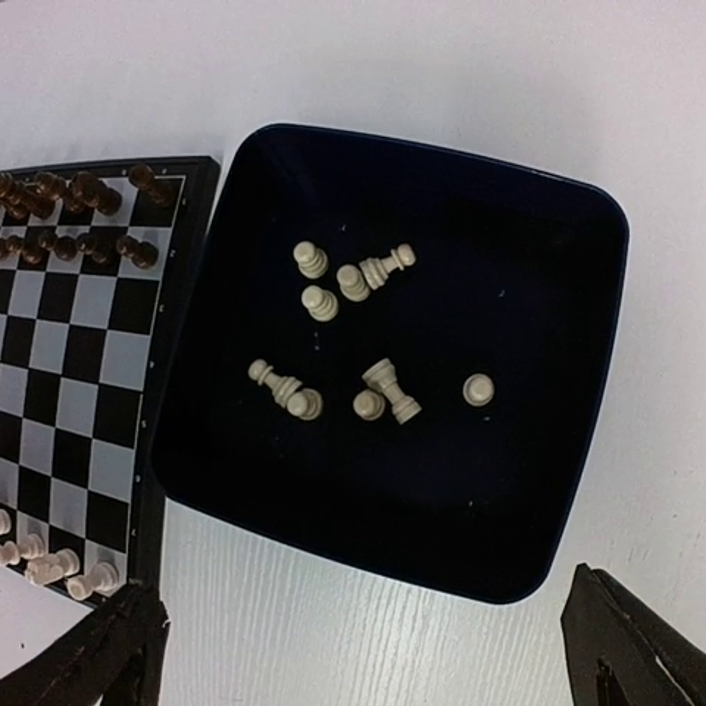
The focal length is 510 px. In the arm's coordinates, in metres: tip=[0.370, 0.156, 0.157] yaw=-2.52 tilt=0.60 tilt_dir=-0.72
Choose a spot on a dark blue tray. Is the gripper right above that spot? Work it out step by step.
Dark blue tray: pixel (447, 500)
Where the gripper would land: (413, 495)
Error right in the image: about 0.018 m
Error up in the image: about -0.004 m
Image right, in the arm's axes = (cos(yaw), sin(yaw)) = (cos(-2.52), sin(-2.52)) = (-0.813, -0.582)
Image up, in the arm's axes = (-sin(yaw), cos(yaw)) = (0.582, -0.813)
Move = error right * image right + error up * image up = 0.018 * (-0.813, -0.582) + (-0.004) * (0.582, -0.813) = (-0.017, -0.007) m
Target = tip + move = (0.370, 0.156) + (-0.017, -0.007) = (0.353, 0.149) m
Length of the move = sqrt((-0.017)^2 + (-0.007)^2) = 0.018 m
Lined up (within 0.02 m)? 0.018 < 0.02, so yes
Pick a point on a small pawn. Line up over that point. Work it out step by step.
Small pawn: pixel (321, 302)
Where the gripper would land: (413, 495)
Error right in the image: about -0.041 m
Error up in the image: about 0.094 m
Image right, in the arm's axes = (cos(yaw), sin(yaw)) = (cos(-2.52), sin(-2.52)) = (-0.813, -0.582)
Image up, in the arm's axes = (-sin(yaw), cos(yaw)) = (0.582, -0.813)
Move = error right * image right + error up * image up = -0.041 * (-0.813, -0.582) + 0.094 * (0.582, -0.813) = (0.088, -0.053) m
Target = tip + move = (0.370, 0.156) + (0.088, -0.053) = (0.458, 0.103) m
Length of the move = sqrt(0.088^2 + (-0.053)^2) = 0.103 m
Lined up before the move (within 0.02 m)? 0.103 >= 0.02, so no
